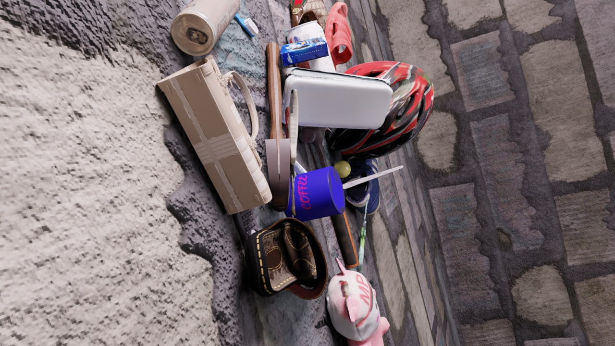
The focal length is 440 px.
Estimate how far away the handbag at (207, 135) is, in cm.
58.4
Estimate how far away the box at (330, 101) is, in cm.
83.0
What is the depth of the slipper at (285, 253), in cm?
61.2
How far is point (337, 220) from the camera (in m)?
0.916
